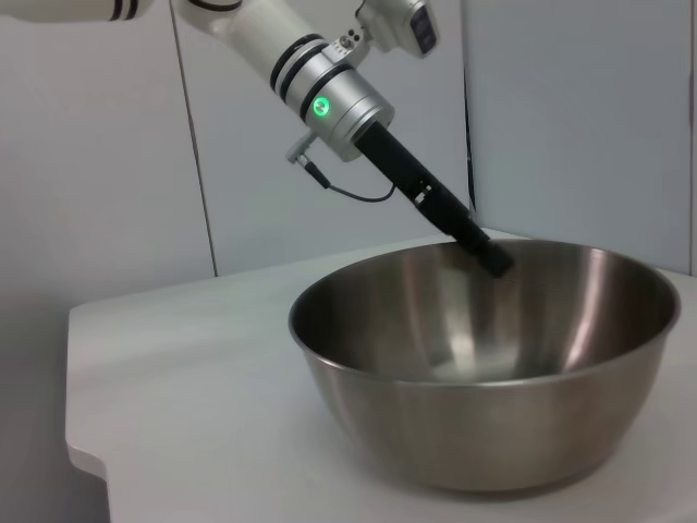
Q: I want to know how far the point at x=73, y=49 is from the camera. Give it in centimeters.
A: Approximately 77.1 centimeters.
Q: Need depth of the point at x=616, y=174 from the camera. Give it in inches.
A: Approximately 29.7 inches.
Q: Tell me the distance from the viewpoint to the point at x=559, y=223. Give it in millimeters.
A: Approximately 863 millimeters.
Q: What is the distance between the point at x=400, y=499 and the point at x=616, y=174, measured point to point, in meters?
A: Approximately 0.529 meters.
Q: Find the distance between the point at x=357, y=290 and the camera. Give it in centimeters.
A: Approximately 48.6 centimeters.
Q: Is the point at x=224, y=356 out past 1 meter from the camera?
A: Nope.
